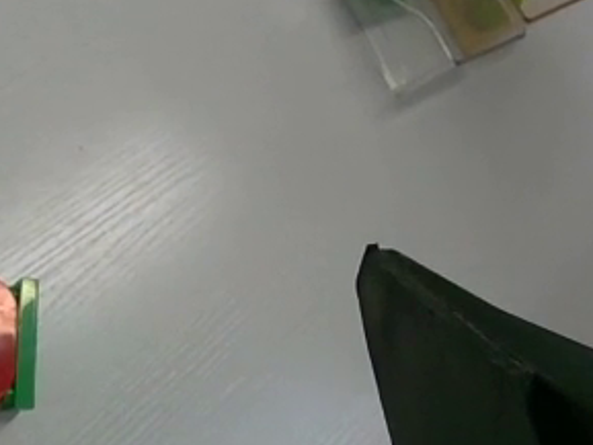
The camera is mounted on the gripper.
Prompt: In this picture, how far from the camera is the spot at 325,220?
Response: 53.2 cm

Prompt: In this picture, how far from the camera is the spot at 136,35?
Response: 49.6 cm

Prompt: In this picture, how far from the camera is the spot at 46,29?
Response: 46.4 cm

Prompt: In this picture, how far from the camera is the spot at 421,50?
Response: 62.1 cm

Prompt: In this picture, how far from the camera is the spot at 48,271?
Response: 42.7 cm

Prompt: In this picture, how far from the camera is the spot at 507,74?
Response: 66.3 cm

